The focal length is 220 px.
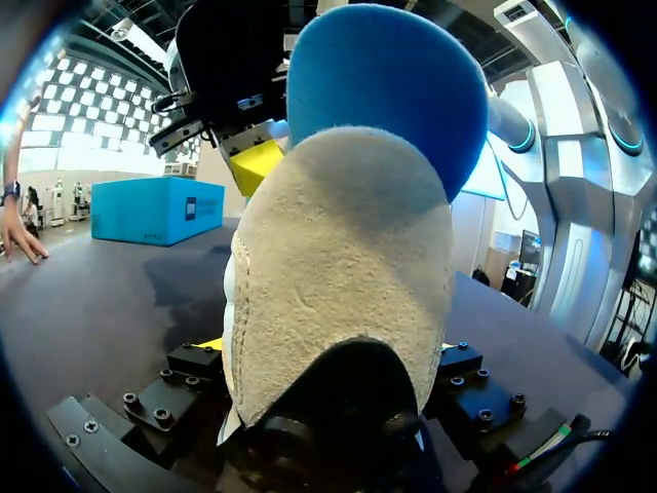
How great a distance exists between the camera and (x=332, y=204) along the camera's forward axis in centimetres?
5.7

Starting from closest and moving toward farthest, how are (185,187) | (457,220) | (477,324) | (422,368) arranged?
1. (422,368)
2. (477,324)
3. (185,187)
4. (457,220)

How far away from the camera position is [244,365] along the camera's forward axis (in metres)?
0.055

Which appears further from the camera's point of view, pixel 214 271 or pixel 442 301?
pixel 214 271

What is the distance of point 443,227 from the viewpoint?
0.199ft

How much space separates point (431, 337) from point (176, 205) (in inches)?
18.81

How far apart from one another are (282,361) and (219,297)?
189 mm

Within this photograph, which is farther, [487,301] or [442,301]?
[487,301]

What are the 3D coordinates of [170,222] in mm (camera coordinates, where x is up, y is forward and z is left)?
(59, 353, 313)

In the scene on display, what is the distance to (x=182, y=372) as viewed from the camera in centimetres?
6.6

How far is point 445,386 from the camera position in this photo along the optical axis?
0.061 metres

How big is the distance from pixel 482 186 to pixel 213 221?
1944 millimetres

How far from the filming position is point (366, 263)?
0.184 ft

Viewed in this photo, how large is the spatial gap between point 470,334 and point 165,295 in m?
0.327

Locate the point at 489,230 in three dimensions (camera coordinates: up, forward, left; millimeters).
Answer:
(283, 2308, -2176)

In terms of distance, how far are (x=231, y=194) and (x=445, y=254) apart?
103.75 inches

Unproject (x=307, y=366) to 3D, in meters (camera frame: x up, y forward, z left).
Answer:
(-0.030, 0.051, 0.005)

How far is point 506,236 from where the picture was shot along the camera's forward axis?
208.9cm

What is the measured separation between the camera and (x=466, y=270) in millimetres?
2336

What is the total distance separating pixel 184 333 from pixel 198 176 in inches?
110.51

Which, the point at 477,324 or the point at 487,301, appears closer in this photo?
the point at 477,324

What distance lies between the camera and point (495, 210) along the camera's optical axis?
7.493 ft

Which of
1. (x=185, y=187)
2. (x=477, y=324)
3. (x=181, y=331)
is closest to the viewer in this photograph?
(x=181, y=331)
